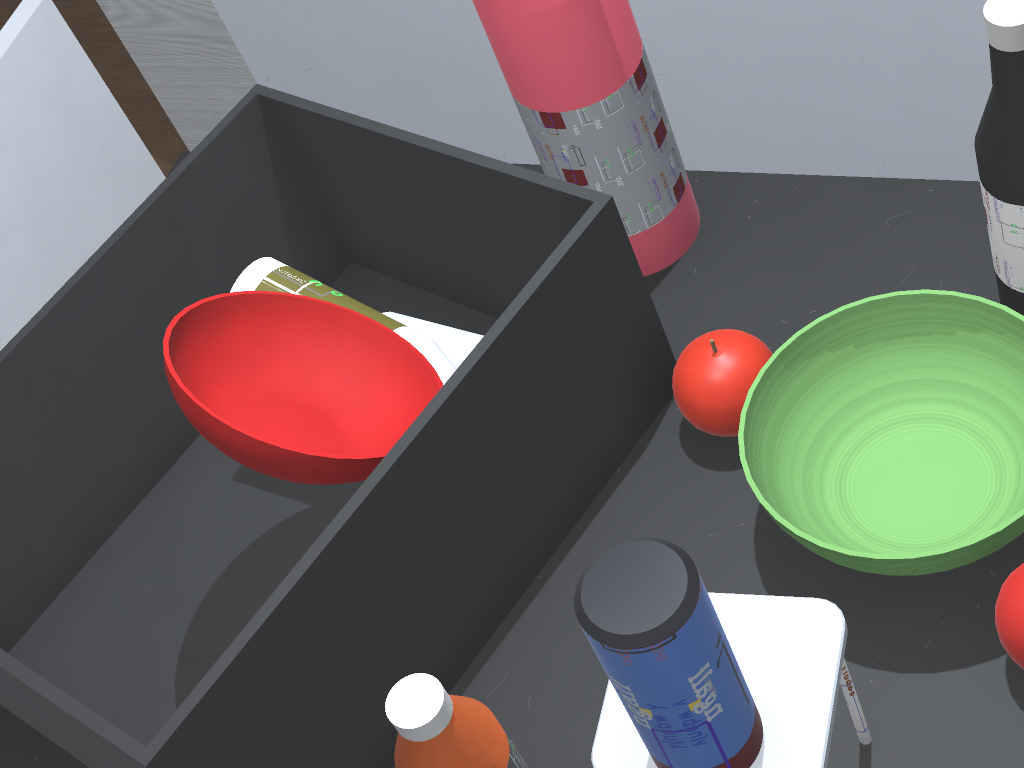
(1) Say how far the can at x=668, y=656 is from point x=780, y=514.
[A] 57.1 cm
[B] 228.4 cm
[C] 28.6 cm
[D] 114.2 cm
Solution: C
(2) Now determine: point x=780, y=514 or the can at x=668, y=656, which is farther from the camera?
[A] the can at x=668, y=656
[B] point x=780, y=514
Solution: B
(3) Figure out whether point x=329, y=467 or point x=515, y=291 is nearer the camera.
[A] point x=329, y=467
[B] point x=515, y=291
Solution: A
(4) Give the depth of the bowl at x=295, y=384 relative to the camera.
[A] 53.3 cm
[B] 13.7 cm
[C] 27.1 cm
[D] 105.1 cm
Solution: D
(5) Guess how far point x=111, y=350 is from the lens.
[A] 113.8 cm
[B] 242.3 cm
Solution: A
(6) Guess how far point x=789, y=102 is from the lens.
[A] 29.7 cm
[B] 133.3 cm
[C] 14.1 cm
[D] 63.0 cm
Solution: B
